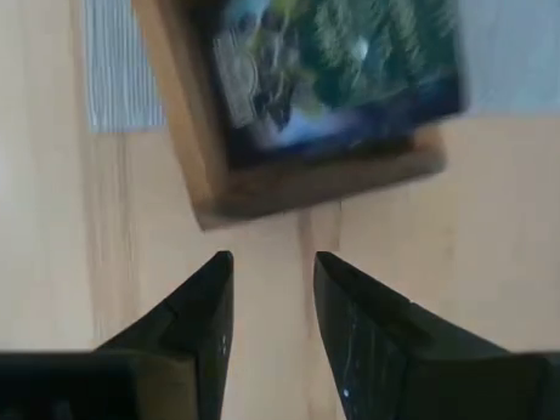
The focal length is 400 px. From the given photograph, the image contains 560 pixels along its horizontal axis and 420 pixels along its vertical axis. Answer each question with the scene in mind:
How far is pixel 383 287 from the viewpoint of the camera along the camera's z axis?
0.272ft

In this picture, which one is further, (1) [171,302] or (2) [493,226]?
(2) [493,226]

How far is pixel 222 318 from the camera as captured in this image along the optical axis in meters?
0.08

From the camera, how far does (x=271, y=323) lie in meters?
0.18

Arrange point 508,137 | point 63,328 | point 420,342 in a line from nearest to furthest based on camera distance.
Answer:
point 420,342
point 508,137
point 63,328

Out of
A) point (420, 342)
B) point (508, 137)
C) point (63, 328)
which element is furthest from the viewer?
point (63, 328)

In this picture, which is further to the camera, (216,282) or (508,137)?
(508,137)

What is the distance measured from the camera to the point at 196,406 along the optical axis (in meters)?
0.05

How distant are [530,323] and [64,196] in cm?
21.4

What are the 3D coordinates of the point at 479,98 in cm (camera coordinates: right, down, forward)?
(7.8, -4.4, 16.1)

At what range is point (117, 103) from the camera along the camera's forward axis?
168 millimetres

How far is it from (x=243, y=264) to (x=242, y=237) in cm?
1.2

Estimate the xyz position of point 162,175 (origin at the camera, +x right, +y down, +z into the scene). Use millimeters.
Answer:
(-53, -16, 172)

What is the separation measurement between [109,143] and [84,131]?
1.3cm

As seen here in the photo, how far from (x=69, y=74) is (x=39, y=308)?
11.6cm

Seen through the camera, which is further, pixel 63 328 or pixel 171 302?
pixel 63 328

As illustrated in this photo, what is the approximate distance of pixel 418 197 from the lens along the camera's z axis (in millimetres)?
168

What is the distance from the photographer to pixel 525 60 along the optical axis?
158 millimetres

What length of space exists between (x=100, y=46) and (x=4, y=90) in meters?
0.05

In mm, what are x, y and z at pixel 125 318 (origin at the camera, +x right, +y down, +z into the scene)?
(-75, 53, 184)

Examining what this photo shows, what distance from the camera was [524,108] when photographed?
0.16 metres

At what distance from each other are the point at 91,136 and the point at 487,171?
0.560ft

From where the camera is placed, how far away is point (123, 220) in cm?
17.7
